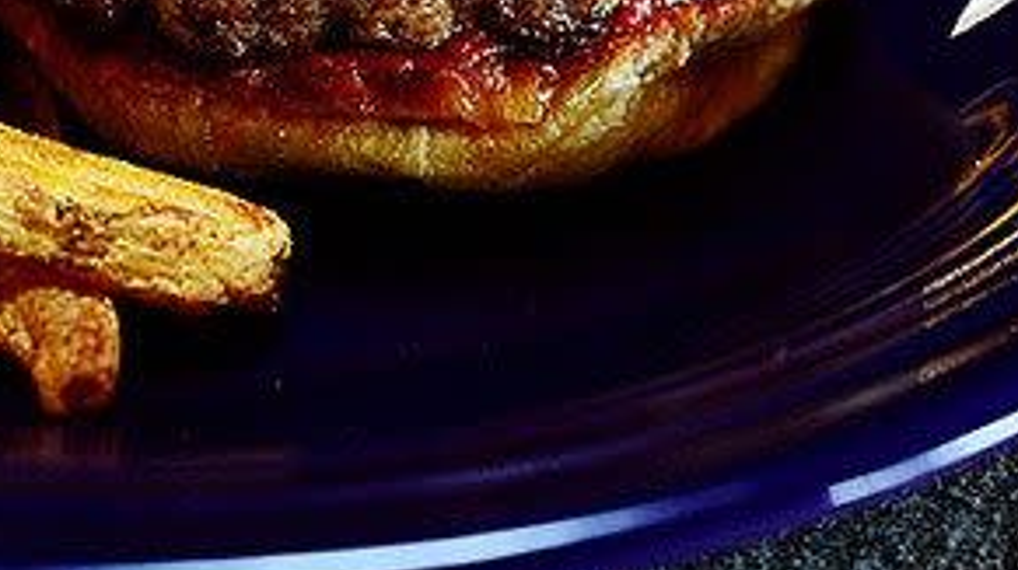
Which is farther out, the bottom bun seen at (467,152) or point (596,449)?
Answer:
The bottom bun seen at (467,152)
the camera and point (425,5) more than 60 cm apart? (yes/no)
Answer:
No
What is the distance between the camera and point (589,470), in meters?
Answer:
Approx. 0.422 m
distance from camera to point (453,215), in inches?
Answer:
Approx. 19.6 in
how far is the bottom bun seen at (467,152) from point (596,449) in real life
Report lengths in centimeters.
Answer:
Approx. 7.4 cm
